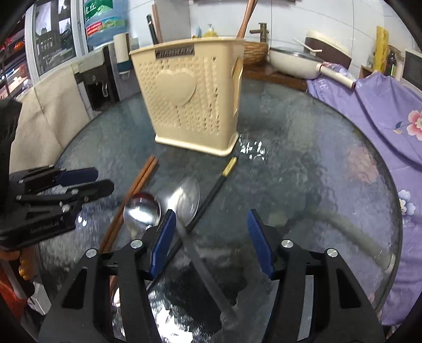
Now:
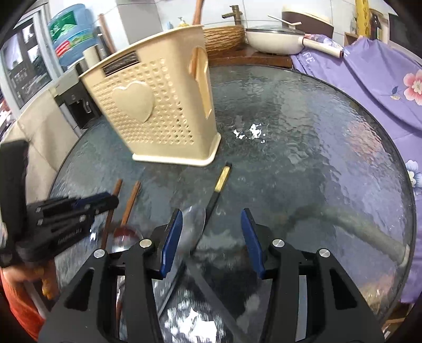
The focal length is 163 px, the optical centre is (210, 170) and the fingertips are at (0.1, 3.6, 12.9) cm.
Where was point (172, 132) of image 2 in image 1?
[201, 121]
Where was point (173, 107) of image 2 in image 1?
[210, 99]
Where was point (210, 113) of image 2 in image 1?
[236, 112]
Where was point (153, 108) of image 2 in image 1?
[192, 96]
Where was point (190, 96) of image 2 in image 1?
[227, 93]
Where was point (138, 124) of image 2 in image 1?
[173, 108]
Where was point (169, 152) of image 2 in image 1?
[192, 139]
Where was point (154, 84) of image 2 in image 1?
[200, 76]
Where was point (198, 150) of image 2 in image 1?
[220, 141]
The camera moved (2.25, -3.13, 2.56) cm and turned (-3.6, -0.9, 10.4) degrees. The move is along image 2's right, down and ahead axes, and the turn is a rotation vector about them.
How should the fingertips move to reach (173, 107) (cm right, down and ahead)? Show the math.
Same point in image 1: (210, 99)
Lens distortion: too large to triangulate
Estimated depth: about 14.3 cm
Right of the camera: about -3.6 cm
Down from the camera: about -5.9 cm
From the fingertips = (right, down, depth) - fingertips = (-3.6, -5.9, 14.3) - (0.1, 3.6, 12.9) = (-3.7, -9.5, 1.4) cm
If I closed now, would that point be between the fingertips? no
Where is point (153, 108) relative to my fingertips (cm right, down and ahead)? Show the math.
Same point in image 1: (192, 96)
Lens distortion: too large to triangulate
Estimated depth: about 14.9 cm
Right of the camera: about -5.8 cm
Down from the camera: about -6.2 cm
From the fingertips = (right, down, depth) - fingertips = (-5.8, -6.2, 14.9) - (0.1, 3.6, 12.9) = (-5.9, -9.8, 2.0) cm
If I closed now, would that point be between the fingertips? no
